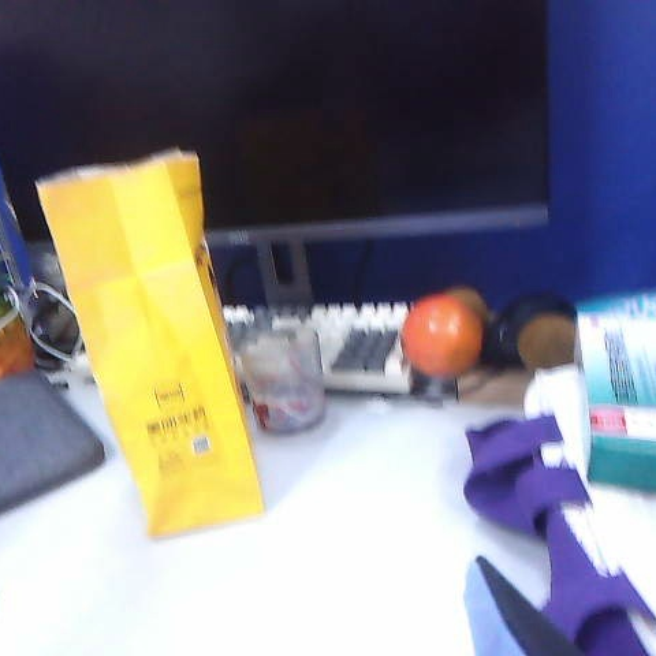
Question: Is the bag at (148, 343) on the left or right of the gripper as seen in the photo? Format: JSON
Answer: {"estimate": "left"}

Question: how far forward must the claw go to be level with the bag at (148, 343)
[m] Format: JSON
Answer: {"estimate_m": 0.304}

